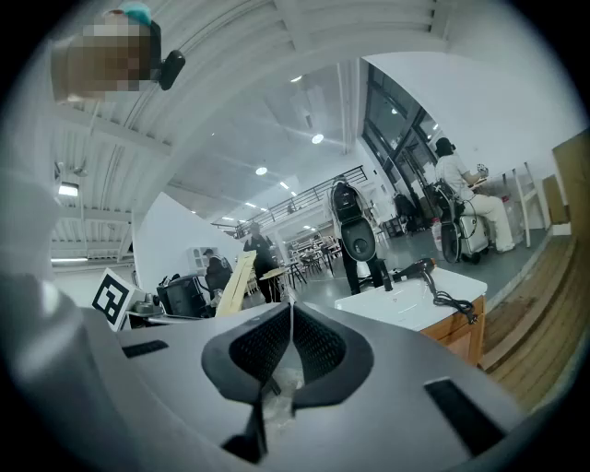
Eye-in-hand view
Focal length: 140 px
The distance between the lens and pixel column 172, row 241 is 2.9 m.
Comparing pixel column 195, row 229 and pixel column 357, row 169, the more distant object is pixel column 357, row 169.
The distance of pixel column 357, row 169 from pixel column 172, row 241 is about 7.8 m.
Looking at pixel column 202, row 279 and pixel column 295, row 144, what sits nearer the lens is pixel column 202, row 279.
